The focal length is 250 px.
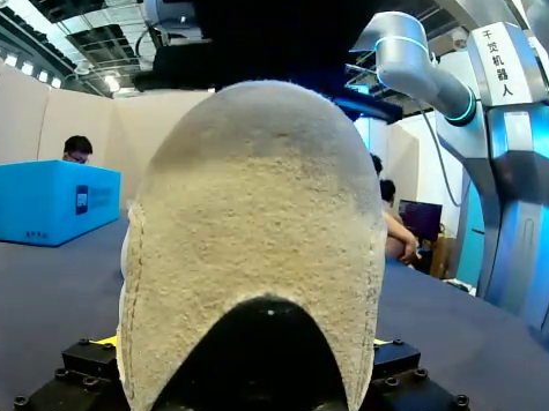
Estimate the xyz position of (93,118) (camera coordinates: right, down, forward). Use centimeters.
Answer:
(-187.1, -101.8, 196.3)

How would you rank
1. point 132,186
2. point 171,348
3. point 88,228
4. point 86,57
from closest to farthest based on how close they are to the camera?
1. point 171,348
2. point 88,228
3. point 132,186
4. point 86,57

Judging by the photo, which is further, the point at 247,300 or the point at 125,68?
the point at 125,68

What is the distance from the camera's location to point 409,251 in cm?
103.9

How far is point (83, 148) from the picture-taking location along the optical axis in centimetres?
121.7

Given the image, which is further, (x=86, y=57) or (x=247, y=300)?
(x=86, y=57)

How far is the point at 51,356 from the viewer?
2.98 inches

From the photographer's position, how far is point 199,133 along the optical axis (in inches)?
2.73

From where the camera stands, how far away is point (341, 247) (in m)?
0.066

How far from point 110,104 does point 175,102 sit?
785mm

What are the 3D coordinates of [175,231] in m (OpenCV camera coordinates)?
(-0.026, 0.007, 0.061)

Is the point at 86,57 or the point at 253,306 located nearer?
the point at 253,306

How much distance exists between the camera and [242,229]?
6.3 cm

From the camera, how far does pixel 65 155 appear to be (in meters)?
1.149

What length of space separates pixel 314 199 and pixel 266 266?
0.023 metres

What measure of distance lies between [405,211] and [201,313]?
2812mm

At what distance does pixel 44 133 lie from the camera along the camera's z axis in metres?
1.517

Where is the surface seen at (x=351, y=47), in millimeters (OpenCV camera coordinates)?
(35, -68, 85)

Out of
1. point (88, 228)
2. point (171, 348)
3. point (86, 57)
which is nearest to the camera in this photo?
point (171, 348)

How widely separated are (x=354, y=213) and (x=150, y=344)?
7.0cm

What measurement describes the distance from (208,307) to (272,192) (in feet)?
0.114

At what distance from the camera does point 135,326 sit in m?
0.054

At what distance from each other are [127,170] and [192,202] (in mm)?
2622
